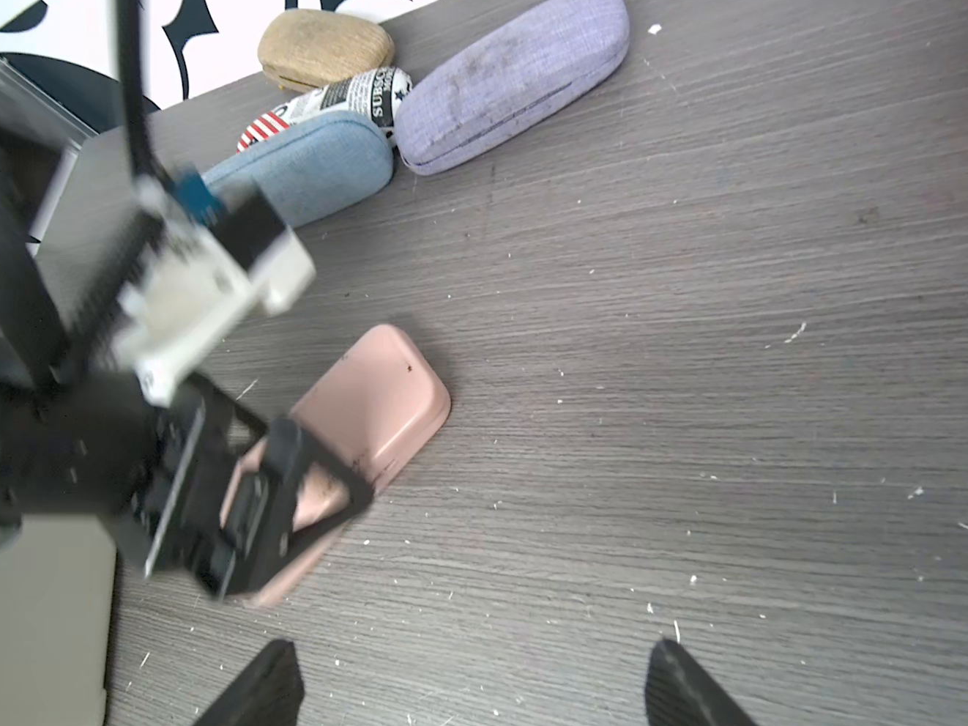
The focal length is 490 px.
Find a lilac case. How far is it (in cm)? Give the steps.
Position in the image: (531, 67)
Edges: (398, 146), (626, 10)
Size in pixels = sqrt((626 - 398)^2 + (146 - 10)^2) = 265 px
True size ≈ 15.7 cm
Depth = focal length * true size / size in pixels = 490 * 15.7 / 265 = 29.0 cm
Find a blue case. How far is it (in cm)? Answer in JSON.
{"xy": [322, 165], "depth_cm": 33.7}
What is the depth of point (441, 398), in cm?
26.0
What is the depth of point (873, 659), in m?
0.175
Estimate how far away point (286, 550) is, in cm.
19.7
